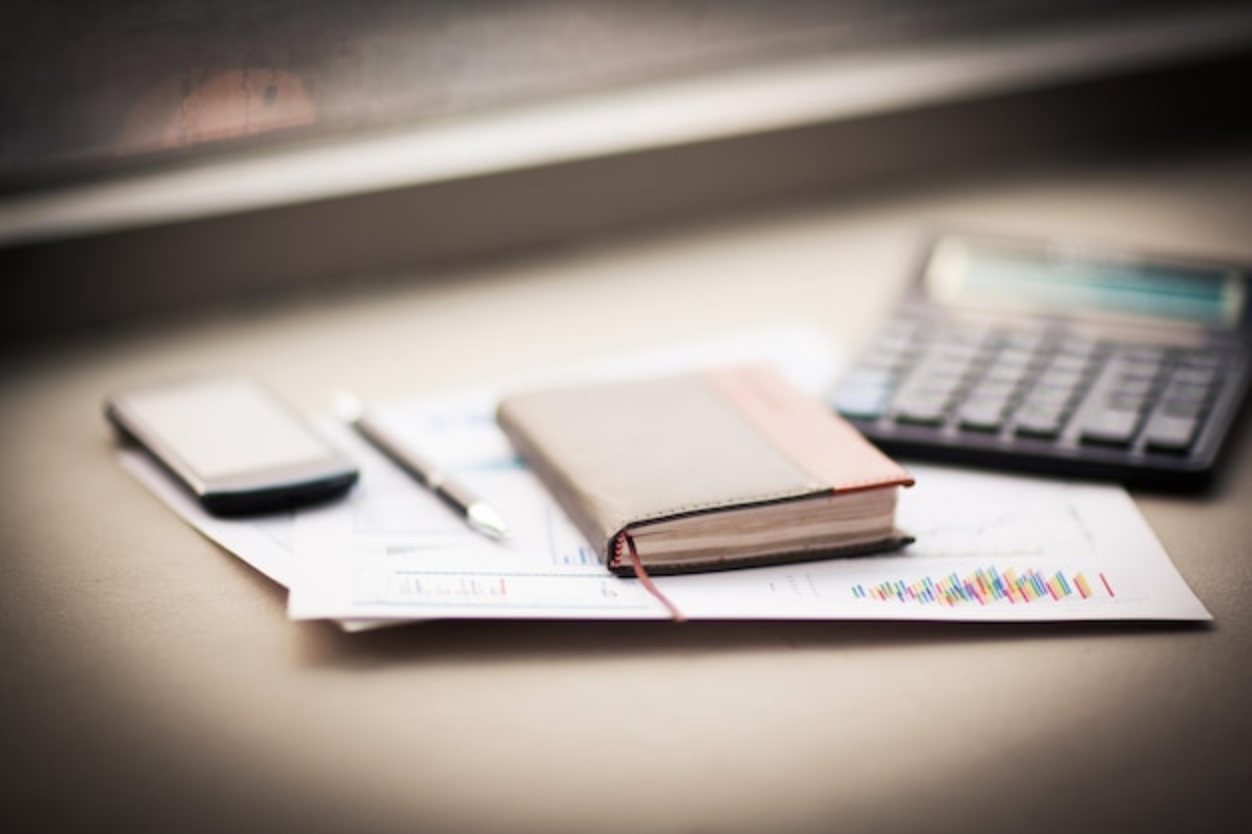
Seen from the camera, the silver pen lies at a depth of 81.4 centimetres.
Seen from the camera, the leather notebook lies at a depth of 77.4 centimetres.
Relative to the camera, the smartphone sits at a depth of 81.8 centimetres.
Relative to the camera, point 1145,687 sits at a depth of 71.6 centimetres.
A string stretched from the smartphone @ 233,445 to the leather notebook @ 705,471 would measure 17.0 centimetres.
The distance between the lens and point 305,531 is 77.9 centimetres.
